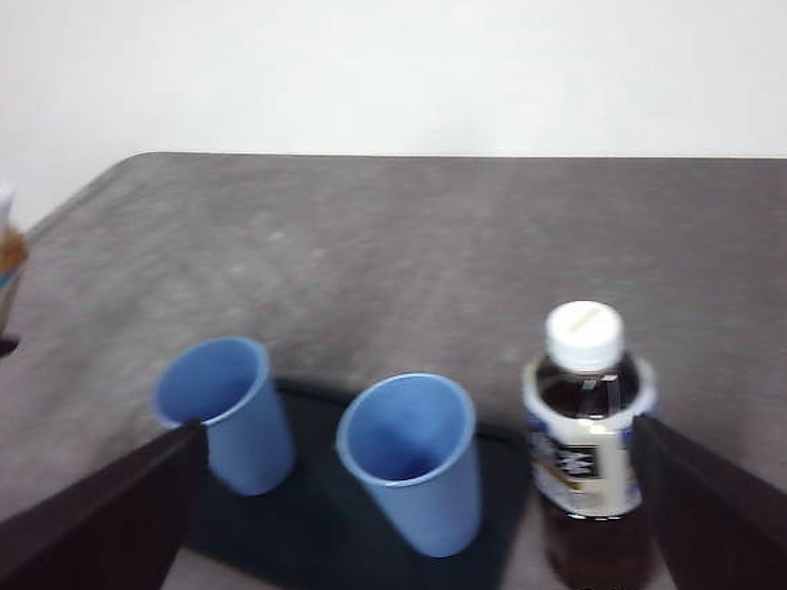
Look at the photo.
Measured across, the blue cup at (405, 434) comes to 77 millimeters.
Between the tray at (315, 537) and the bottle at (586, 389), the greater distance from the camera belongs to the tray.
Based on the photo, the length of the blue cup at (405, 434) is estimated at 114 millimeters.
